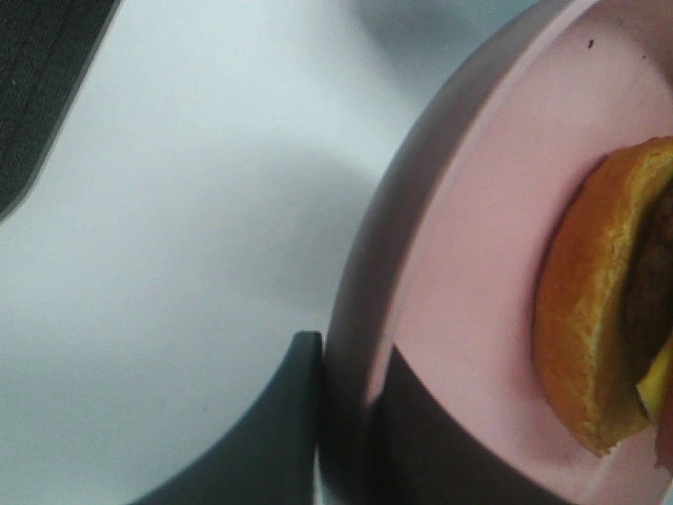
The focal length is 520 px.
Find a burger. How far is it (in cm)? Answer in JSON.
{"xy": [590, 317], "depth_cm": 15.1}
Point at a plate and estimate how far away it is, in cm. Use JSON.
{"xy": [473, 263], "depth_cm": 14.8}
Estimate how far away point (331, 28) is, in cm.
29.9
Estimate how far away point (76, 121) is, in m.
0.23
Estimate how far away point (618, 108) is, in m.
0.17
